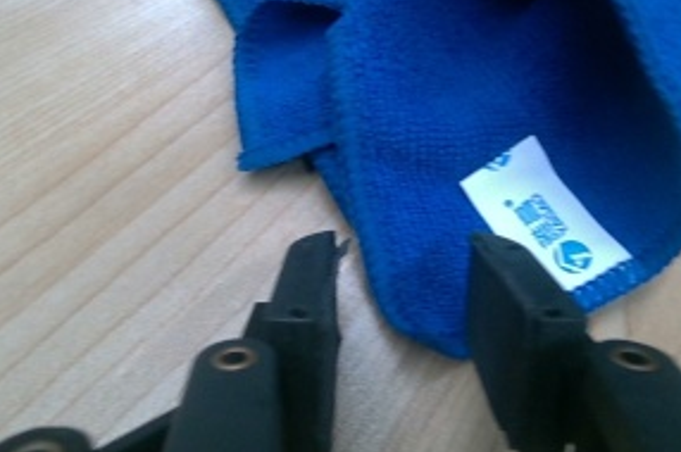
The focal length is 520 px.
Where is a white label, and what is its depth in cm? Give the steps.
Position in the image: (548, 212)
Edge pixels: (494, 160), (592, 280)
Apparent size = sqrt((592 - 494)^2 + (280 - 160)^2) = 155 px
Physical size: about 3.5 cm
Depth = focal length * physical size / apparent size = 520 * 3.5 / 155 = 11.7 cm
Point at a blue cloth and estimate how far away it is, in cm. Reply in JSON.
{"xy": [513, 93], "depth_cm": 13.0}
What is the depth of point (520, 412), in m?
0.07
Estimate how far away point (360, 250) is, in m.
0.12
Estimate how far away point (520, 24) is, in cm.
13.9
